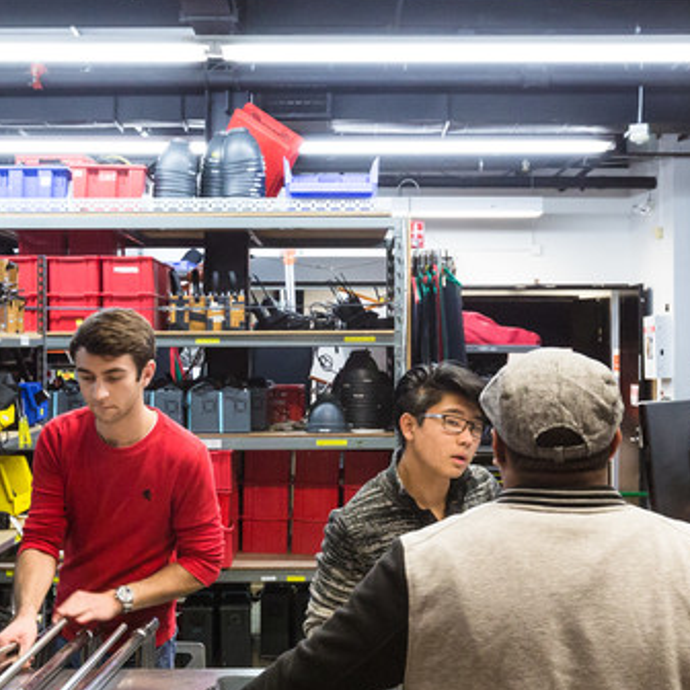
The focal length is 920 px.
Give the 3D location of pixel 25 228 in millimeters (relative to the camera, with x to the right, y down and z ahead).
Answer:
(-2010, -729, 5674)

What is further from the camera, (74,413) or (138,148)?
(138,148)

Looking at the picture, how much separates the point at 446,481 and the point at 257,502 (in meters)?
2.94

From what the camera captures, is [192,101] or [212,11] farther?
[192,101]

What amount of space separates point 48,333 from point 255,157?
1686 millimetres

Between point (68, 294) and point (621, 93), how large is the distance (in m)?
5.62

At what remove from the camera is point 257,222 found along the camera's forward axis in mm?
5411

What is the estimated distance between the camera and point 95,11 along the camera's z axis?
6.99 metres

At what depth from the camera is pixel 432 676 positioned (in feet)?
4.20

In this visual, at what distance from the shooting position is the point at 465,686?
1.27 m

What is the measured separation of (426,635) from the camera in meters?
1.27

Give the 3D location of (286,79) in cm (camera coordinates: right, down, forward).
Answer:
(-54, -242, 841)

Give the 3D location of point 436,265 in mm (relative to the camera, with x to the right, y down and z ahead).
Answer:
(555, -484, 5697)

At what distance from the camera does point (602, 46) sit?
235 inches

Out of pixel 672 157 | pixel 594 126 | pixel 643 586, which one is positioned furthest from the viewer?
pixel 672 157

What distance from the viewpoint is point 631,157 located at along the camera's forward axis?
35.9 feet

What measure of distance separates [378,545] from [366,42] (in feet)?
13.3

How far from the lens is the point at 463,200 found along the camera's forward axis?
11593mm

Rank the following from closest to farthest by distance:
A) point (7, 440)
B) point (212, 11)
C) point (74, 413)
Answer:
point (74, 413)
point (7, 440)
point (212, 11)

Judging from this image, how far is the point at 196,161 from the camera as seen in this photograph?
5.77 meters

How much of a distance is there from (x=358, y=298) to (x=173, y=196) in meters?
1.34

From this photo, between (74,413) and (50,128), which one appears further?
(50,128)

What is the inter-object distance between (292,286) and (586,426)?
9.19 meters
